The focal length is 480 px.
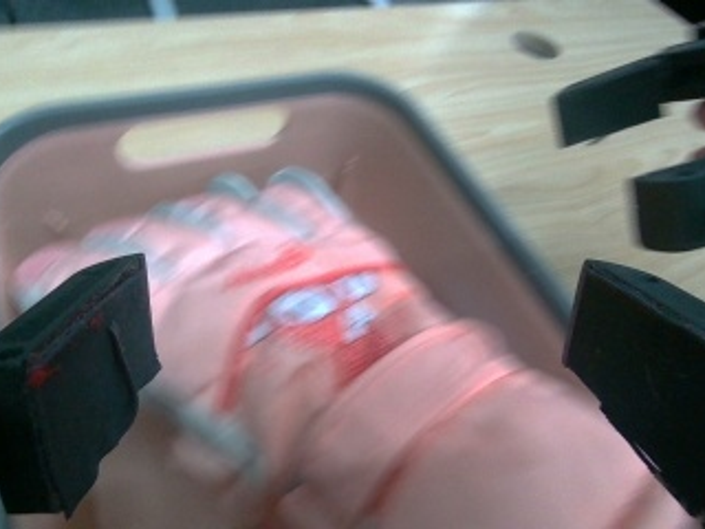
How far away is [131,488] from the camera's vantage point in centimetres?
19.0

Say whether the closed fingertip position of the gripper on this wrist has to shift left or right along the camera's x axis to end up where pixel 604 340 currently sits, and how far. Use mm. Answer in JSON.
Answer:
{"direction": "right", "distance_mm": 44}

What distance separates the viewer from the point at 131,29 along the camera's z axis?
0.376 m

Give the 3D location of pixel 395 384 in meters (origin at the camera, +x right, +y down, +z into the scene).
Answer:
(0.012, 0.035, 0.140)

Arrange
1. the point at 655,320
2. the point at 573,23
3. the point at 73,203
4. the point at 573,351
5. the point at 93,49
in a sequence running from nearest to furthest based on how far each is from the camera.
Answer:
1. the point at 655,320
2. the point at 573,351
3. the point at 73,203
4. the point at 93,49
5. the point at 573,23

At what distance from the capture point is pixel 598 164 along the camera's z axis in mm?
396

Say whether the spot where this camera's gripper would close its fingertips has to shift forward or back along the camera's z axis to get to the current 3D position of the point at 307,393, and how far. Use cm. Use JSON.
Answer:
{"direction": "forward", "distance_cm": 2.9}

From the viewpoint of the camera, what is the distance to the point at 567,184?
373 mm

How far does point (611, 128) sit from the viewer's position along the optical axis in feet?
0.666

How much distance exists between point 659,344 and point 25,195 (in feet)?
0.727

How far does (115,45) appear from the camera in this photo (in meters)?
0.361

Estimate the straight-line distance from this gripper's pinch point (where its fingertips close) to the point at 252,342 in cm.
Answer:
5.1

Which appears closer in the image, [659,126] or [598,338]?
[598,338]

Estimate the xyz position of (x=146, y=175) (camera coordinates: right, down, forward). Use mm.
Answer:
(-103, -45, 232)

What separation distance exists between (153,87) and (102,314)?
31.9 cm

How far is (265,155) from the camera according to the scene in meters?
0.258

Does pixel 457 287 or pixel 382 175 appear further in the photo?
pixel 382 175

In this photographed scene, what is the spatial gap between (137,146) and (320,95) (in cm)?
9.5

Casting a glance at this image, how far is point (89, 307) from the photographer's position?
0.072 m

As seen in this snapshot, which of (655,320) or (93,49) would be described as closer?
(655,320)

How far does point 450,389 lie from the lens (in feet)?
0.458

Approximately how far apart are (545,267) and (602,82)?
0.077 m

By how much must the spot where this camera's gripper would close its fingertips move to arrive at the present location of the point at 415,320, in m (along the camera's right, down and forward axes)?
(0.020, 0.011, 0.046)

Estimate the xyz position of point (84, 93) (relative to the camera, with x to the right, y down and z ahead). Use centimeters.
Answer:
(-18.9, -12.1, 32.2)

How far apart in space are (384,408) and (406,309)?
0.123 feet

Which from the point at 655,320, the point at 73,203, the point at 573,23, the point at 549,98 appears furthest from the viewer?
the point at 573,23

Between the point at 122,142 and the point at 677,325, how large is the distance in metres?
0.222
